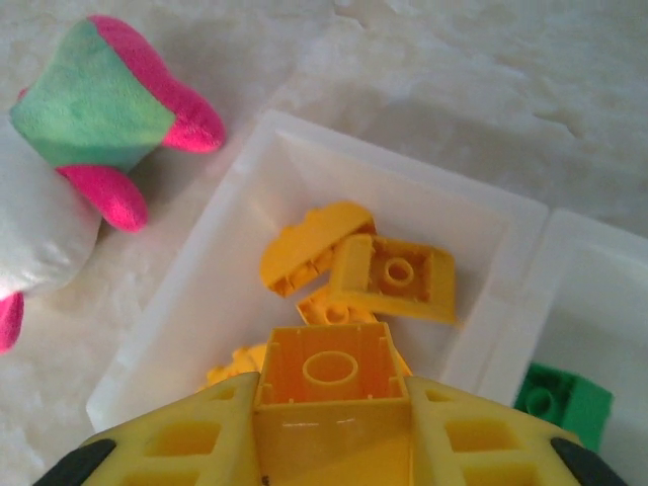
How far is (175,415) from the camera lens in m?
0.071

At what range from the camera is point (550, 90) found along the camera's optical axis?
23.4cm

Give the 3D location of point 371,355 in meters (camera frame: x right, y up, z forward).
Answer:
(0.012, -0.028, 0.103)

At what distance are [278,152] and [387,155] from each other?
0.159 feet

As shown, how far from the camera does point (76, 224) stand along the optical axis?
223mm

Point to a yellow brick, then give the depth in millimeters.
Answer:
(329, 370), 100 millimeters

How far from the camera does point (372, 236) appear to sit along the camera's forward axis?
7.67 inches

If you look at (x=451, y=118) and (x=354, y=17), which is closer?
(x=451, y=118)

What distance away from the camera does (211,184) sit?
0.263 meters

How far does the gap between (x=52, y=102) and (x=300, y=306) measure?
16.9cm

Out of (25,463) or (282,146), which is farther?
(25,463)

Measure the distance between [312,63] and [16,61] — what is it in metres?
0.269

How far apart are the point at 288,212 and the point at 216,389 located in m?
0.137

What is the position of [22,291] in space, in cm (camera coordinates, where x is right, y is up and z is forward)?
(-16.5, -2.4, 21.5)

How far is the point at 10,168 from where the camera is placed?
20.6 centimetres

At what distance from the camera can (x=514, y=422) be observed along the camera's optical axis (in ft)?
0.223

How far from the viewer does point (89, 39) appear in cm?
21.0

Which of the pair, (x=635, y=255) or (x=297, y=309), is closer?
(x=635, y=255)
